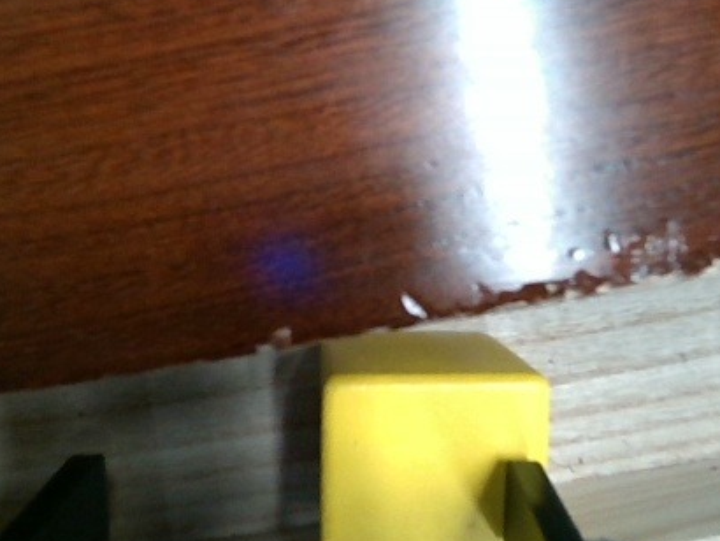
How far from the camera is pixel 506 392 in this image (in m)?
0.15

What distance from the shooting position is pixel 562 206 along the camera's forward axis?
0.11 metres

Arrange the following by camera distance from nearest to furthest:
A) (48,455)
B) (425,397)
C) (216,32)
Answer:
(216,32)
(425,397)
(48,455)

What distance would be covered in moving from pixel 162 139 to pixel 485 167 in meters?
0.05

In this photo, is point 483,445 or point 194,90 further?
point 483,445

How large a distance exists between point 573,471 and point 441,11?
152 mm

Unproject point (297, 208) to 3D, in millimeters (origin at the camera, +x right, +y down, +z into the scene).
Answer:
(-10, -10, 106)

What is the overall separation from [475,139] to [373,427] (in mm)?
69

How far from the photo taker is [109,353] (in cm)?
10.6

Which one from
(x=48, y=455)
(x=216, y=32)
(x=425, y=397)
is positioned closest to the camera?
(x=216, y=32)

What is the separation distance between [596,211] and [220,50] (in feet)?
0.21

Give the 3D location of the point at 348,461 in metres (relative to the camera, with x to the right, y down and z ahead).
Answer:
(-0.002, 0.040, 0.147)

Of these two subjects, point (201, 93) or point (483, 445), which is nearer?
point (201, 93)

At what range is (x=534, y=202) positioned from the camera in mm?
108

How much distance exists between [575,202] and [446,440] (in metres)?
0.06

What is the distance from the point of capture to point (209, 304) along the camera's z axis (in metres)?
0.11

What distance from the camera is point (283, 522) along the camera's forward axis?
20.0 cm

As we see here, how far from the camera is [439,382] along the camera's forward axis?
5.81 inches

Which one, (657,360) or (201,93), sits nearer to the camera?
(201,93)

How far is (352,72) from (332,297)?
3.5 centimetres

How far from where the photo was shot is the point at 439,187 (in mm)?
107

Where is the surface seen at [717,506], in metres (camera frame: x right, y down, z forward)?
(0.095, 0.063, 0.183)

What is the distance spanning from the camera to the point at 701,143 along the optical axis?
0.358ft
